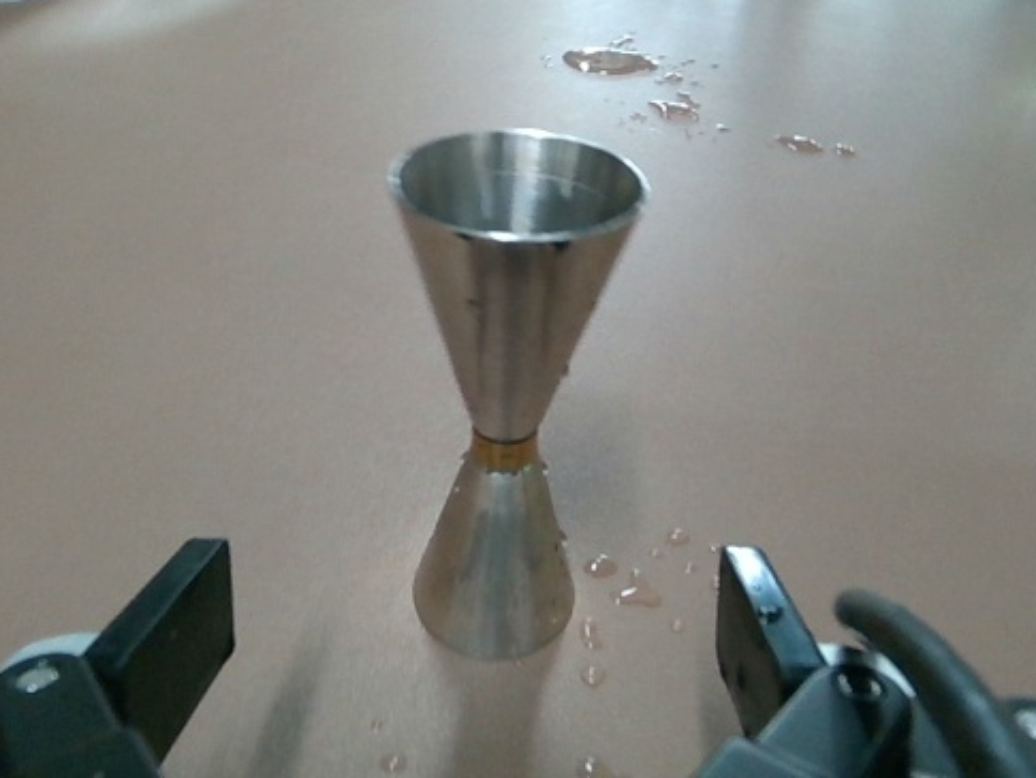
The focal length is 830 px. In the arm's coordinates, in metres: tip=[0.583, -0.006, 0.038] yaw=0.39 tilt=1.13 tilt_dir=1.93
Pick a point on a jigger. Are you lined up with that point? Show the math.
Jigger: pixel (511, 372)
Where the gripper would land if lowered vertically: (475, 714)
Gap right in the image ≈ 0.006 m
Gap up in the image ≈ 0.016 m
Image right, in the arm's axes = (cos(yaw), sin(yaw)) = (cos(0.39), sin(0.39)) = (0.925, 0.380)
Image up, in the arm's axes = (-sin(yaw), cos(yaw)) = (-0.380, 0.925)
Move = gap right * image right + gap up * image up = 0.006 * (0.925, 0.380) + 0.016 * (-0.380, 0.925) = (-0.001, 0.017) m
Goal = tip + move = (0.583, -0.006) + (-0.001, 0.017) = (0.582, 0.011) m
Distance to move = sqrt((-0.001)^2 + 0.017^2) = 0.017 m
Lined up (within 0.02 m)? 0.017 < 0.02, so yes
